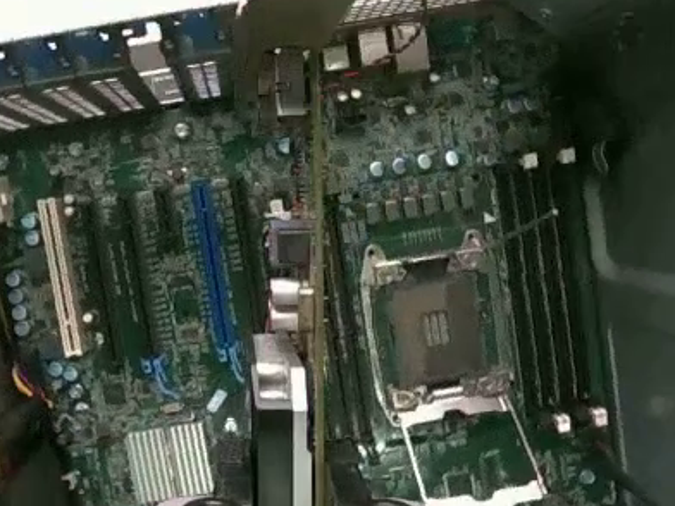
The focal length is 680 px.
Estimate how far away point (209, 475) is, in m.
0.376
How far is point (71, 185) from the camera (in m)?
0.373
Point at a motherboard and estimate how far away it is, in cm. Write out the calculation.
Pixel: (150, 224)
Opposite edges: (13, 329), (589, 272)
Size in pixels = √((589 - 13)² + (329 - 272)²) = 579 px
Real size ≈ 32.0 cm
Depth = focal length × real size / size in pixels = 680 × 32.0 / 579 = 37.6 cm
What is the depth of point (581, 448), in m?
0.381
